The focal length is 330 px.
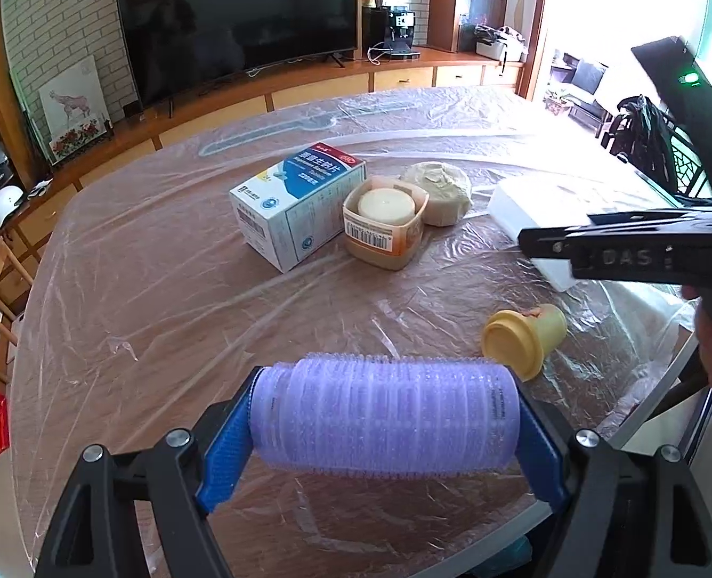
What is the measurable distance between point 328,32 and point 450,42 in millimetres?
1006

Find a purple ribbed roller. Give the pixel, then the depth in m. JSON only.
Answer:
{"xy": [384, 412], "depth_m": 0.085}

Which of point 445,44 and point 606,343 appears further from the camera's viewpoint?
point 445,44

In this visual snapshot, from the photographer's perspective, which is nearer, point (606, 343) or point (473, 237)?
point (606, 343)

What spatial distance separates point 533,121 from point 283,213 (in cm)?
38.0

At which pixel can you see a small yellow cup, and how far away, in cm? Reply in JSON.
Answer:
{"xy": [523, 340], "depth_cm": 13.3}

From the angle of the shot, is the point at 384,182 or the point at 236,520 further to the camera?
the point at 384,182

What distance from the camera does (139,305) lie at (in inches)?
7.39

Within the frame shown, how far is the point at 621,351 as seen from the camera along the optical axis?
15.2 cm

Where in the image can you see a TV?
(240, 23)

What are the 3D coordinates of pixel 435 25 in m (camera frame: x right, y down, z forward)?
(0.548, -1.977, 1.810)

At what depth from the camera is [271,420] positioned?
0.286 ft

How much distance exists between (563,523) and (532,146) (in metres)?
0.366

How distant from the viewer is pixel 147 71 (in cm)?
106.4

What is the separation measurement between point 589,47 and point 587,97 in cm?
73.6

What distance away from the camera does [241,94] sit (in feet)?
4.221

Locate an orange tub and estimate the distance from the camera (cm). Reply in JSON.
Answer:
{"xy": [387, 222], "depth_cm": 18.0}

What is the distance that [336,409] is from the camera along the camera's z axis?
86 millimetres

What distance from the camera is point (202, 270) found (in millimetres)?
203

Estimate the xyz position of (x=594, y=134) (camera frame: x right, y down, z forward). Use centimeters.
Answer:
(209.0, -139.8, 210.6)

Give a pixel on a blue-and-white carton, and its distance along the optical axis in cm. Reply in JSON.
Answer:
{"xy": [299, 204], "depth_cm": 17.6}

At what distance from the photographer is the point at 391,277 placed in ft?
0.633
